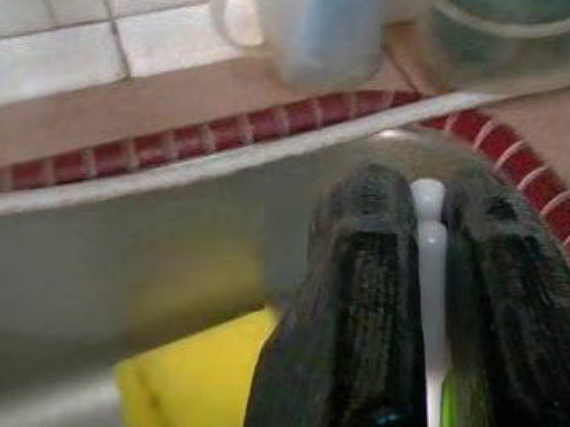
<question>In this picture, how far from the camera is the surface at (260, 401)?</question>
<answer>Roughly 6.7 cm.</answer>
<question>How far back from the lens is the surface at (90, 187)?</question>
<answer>Roughly 32.2 cm.</answer>
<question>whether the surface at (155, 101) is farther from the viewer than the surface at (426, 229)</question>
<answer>Yes.</answer>
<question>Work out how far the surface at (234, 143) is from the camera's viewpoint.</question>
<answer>Roughly 33.8 cm.</answer>
